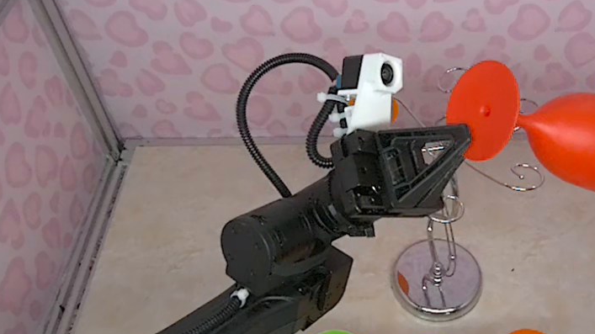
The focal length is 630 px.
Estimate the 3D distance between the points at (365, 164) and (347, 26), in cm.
62.7
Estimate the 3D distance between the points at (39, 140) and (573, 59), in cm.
92.4
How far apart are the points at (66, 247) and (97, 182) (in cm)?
16.3
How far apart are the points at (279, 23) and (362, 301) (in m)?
0.488
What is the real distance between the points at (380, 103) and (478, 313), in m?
0.549
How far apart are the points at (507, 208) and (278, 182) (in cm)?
58.3
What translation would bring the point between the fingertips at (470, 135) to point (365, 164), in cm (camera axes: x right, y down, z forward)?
-8.1, 2.1, 2.4
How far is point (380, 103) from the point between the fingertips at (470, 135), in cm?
9.2
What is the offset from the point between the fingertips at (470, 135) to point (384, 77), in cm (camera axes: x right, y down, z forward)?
-6.6, -5.4, 5.3
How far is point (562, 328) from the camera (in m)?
0.974
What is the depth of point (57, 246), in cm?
109.2
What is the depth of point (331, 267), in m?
0.583
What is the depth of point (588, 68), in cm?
113.8
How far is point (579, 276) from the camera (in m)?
1.036
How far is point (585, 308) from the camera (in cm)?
100.2
